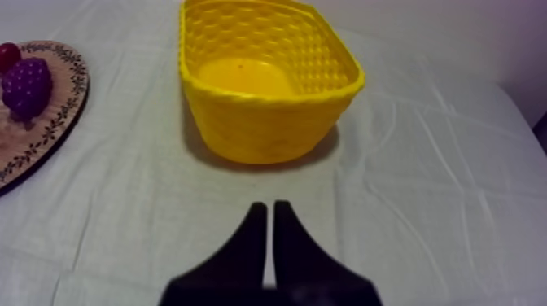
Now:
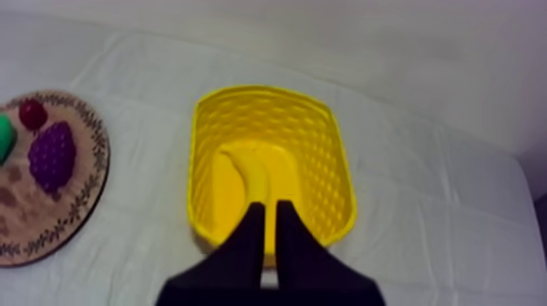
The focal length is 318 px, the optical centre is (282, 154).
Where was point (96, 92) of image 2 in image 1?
[74, 39]
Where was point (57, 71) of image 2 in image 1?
[33, 30]
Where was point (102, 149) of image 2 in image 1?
[82, 76]
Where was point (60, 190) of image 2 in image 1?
[34, 119]
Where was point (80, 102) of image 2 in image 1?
[58, 45]
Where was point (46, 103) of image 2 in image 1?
[23, 51]
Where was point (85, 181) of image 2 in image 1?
[62, 106]
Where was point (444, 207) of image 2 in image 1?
[443, 115]
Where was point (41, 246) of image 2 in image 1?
[9, 172]
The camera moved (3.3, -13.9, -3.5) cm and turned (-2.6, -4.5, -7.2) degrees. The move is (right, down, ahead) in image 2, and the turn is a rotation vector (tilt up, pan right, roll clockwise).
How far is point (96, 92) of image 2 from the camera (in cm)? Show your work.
In image 1: (74, 39)
Lens distortion: too large to triangulate
Depth: about 45.3 cm
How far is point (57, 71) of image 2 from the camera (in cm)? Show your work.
In image 1: (33, 30)
Lens distortion: too large to triangulate
Depth: about 45.7 cm
